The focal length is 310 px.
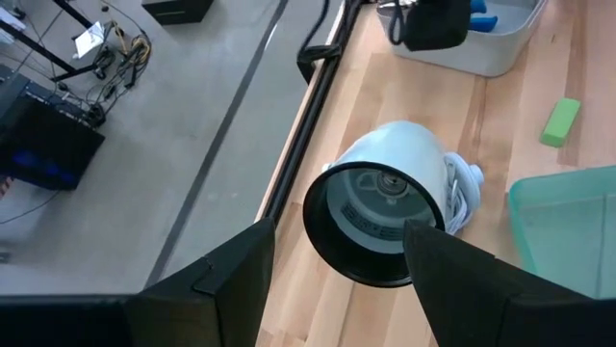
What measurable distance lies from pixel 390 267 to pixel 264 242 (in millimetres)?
196

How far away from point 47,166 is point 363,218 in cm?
245.7

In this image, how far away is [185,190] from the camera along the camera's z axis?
1.761 metres

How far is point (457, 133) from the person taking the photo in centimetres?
40.1

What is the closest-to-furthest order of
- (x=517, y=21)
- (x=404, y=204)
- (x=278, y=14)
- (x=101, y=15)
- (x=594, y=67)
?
(x=404, y=204) → (x=594, y=67) → (x=517, y=21) → (x=278, y=14) → (x=101, y=15)

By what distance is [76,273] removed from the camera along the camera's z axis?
6.083 ft

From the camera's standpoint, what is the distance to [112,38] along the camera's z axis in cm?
270.4

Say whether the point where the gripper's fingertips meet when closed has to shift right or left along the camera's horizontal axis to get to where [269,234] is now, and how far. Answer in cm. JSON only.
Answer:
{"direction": "left", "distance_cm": 2.2}

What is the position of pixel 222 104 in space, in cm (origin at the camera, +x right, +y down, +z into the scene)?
(-54.2, -44.3, 192.2)

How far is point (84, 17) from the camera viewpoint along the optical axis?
2.686 metres

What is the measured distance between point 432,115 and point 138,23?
3200 millimetres

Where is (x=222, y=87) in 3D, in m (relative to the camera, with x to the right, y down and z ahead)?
(-0.561, -0.568, 1.985)

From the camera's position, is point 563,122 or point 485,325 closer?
point 485,325

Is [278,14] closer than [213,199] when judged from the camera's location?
No

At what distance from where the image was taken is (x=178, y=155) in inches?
74.87

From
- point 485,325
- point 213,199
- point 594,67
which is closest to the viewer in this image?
point 485,325

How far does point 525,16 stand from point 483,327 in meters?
0.503

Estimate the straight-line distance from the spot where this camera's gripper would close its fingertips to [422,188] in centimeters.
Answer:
11.2

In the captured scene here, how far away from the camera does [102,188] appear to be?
2082 mm

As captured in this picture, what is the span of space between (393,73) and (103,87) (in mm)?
2839

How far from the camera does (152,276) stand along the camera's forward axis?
161.0 cm

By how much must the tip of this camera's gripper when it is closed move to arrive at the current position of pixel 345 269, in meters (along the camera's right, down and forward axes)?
(0.019, 0.059, 0.152)

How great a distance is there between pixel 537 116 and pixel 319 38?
1636 mm

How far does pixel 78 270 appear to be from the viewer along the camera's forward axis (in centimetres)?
185.8

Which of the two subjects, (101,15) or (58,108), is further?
(101,15)

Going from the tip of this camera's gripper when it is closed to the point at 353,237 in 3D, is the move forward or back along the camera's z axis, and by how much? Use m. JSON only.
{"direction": "forward", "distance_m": 0.187}

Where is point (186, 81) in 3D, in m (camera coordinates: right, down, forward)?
(-0.871, -0.664, 2.174)
